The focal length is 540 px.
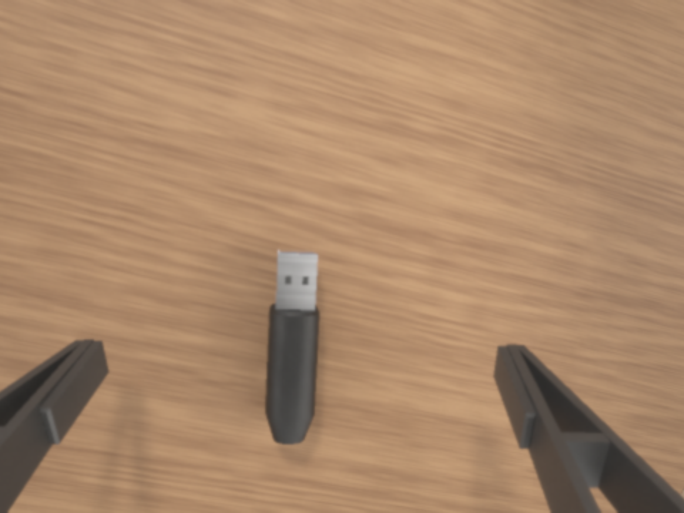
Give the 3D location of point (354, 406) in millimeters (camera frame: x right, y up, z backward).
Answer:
(3, -35, -126)

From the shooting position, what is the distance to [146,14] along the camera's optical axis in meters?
0.11

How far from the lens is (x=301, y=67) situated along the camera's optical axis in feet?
0.38

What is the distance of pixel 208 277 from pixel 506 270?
2.73 inches

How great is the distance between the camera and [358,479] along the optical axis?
0.13 m

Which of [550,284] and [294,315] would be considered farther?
[550,284]

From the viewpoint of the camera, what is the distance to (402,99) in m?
0.12

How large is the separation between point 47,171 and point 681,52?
0.487 ft

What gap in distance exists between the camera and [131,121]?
11.3 cm

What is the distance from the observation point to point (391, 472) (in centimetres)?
12.9

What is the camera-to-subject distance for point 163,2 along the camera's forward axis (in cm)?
11.2

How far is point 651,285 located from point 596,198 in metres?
0.03

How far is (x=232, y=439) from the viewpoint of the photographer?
0.12 meters

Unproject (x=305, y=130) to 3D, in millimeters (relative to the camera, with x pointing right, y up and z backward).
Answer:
(-8, 28, -118)

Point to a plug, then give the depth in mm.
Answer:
[292, 348], 110 mm

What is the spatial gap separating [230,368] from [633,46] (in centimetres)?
12.2
